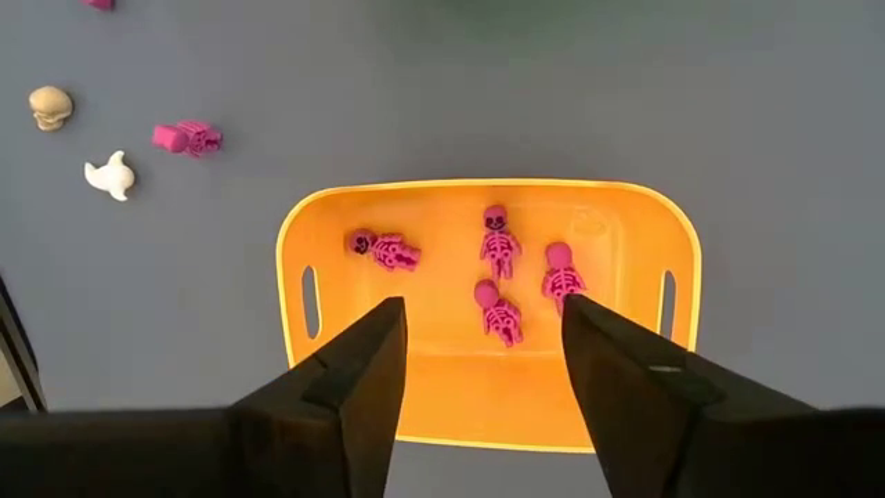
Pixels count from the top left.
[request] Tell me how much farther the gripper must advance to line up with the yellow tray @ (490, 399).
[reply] About 7.1 cm.
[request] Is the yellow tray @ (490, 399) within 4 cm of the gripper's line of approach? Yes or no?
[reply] No
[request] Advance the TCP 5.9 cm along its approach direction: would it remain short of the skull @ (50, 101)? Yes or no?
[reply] Yes
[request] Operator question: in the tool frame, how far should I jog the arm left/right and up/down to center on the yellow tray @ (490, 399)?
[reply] Right by 1.3 cm; down by 8.0 cm.
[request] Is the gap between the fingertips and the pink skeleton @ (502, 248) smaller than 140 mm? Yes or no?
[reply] Yes
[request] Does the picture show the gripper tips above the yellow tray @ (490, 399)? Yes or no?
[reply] Yes.
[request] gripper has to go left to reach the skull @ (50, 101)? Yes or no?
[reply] Yes
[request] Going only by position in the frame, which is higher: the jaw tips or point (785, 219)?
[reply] Point (785, 219).
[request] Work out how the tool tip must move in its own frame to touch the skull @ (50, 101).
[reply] Left by 21.0 cm; up by 4.6 cm; forward by 14.5 cm.
